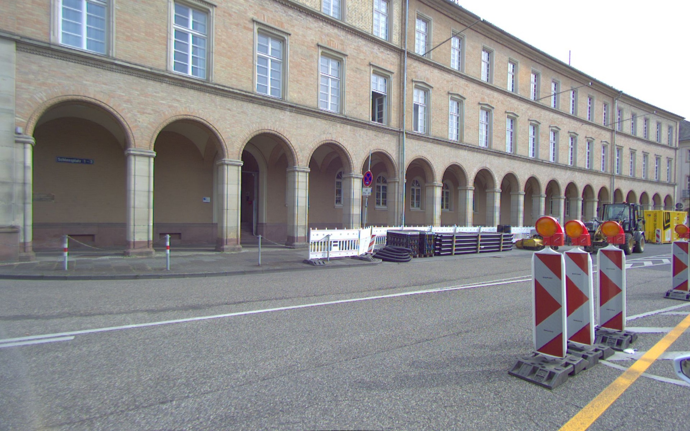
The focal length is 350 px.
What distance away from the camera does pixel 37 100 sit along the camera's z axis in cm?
1009

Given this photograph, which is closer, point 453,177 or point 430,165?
point 430,165

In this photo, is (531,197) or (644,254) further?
(531,197)

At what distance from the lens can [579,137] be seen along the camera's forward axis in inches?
1234

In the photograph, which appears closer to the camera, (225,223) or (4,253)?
(4,253)

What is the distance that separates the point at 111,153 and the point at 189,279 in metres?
8.76

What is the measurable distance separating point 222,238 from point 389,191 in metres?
9.40

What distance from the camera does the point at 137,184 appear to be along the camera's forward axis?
1165 centimetres

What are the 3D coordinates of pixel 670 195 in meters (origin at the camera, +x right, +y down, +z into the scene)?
(38.71, -2.63, 42.47)

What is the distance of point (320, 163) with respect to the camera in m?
19.6

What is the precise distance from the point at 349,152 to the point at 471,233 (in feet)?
23.2

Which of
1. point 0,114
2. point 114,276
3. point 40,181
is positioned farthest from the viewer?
point 40,181

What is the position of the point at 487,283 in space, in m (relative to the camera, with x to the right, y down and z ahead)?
(3.37, 1.50, 8.49)

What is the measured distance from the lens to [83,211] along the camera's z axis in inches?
524

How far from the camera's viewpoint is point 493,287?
7.86 meters

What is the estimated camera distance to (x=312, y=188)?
1955 centimetres

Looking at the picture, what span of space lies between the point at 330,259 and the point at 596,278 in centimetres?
810

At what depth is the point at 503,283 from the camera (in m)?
8.52

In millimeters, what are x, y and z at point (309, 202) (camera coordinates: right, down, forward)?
(-2078, -831, 19438)

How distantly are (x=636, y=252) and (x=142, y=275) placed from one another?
2110 cm

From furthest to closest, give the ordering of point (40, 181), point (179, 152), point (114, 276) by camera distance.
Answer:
point (179, 152)
point (40, 181)
point (114, 276)

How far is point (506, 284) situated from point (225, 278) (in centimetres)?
663

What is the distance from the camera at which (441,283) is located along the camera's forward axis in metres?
8.41
